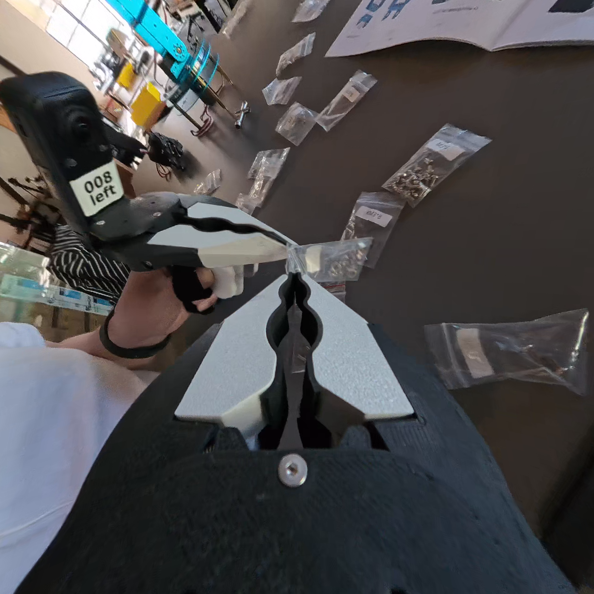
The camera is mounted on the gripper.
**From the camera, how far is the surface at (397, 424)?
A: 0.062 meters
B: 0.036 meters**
A

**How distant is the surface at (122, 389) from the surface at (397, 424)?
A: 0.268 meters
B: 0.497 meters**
A

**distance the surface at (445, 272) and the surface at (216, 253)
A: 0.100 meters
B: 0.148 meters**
B

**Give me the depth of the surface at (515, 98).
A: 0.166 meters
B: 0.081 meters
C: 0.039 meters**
A

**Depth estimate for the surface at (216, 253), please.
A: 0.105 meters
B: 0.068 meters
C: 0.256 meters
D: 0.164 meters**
D

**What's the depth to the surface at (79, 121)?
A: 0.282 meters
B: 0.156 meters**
B

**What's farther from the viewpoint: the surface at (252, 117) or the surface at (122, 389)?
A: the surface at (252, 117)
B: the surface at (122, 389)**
A

